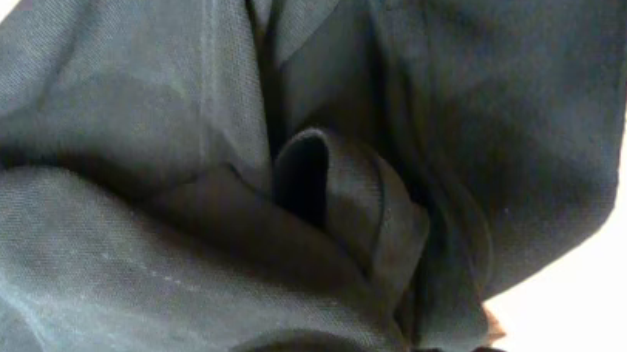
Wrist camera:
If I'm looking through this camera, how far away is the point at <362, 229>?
132 millimeters
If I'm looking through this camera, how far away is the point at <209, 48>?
145 millimeters
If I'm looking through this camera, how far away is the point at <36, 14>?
141 millimeters
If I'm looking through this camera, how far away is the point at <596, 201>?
163 millimeters
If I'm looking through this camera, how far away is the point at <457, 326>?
142 millimeters
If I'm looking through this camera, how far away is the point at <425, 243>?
145 millimeters
